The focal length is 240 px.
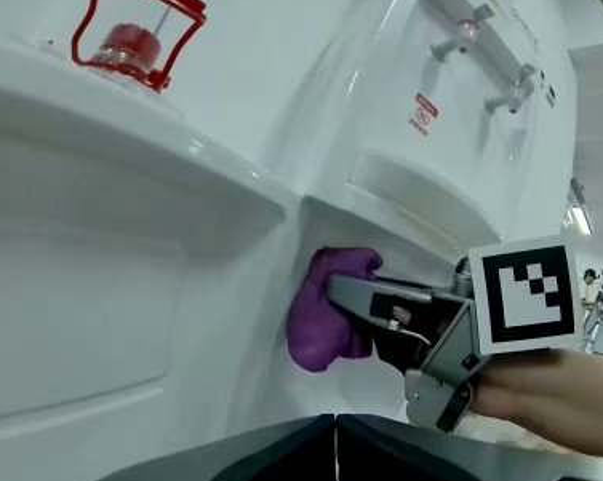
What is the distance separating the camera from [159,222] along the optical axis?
0.138 metres

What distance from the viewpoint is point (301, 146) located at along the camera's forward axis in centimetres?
20.1

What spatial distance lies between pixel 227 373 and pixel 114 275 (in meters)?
0.119

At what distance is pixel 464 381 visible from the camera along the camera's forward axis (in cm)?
11.3

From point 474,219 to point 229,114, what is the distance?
0.776 ft

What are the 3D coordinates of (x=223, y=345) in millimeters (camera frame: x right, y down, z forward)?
(-65, 82, 178)

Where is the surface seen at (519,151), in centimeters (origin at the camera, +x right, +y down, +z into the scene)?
(30.6, -15.1, 27.5)

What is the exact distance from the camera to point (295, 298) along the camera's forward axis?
22.2cm

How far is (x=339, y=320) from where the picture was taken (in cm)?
20.1

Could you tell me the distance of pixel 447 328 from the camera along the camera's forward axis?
0.134 m

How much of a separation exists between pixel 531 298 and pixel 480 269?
3.4 centimetres

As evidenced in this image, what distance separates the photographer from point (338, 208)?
0.619ft

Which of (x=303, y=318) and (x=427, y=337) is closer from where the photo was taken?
(x=427, y=337)

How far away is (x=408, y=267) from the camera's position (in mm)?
258

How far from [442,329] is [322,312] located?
10.4 cm

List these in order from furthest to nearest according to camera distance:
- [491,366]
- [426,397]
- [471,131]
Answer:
[471,131], [426,397], [491,366]

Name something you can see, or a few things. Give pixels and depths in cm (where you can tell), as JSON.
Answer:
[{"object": "door", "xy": [59, 293]}, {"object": "cloth", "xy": [327, 310], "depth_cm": 20.7}, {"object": "taps", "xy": [469, 32]}, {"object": "red-handled bottle", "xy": [130, 35]}]

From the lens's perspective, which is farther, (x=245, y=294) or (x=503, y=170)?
(x=503, y=170)
